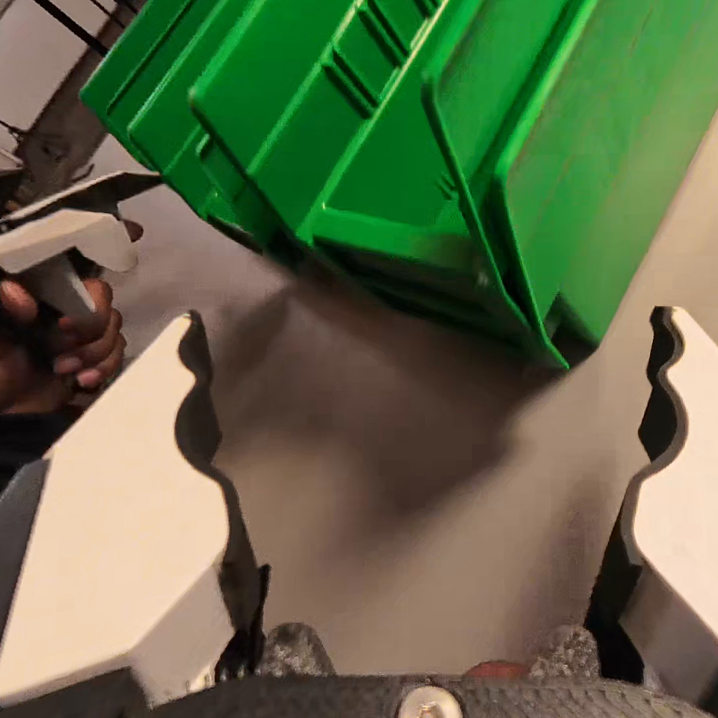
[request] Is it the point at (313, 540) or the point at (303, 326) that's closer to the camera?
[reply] The point at (313, 540)
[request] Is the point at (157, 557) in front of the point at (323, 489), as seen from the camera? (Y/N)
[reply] Y
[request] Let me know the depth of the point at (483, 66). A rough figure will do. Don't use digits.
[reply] Eleven centimetres
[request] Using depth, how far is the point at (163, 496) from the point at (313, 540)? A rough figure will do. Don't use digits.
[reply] Seventeen centimetres
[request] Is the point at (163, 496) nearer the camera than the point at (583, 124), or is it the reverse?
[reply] The point at (163, 496)
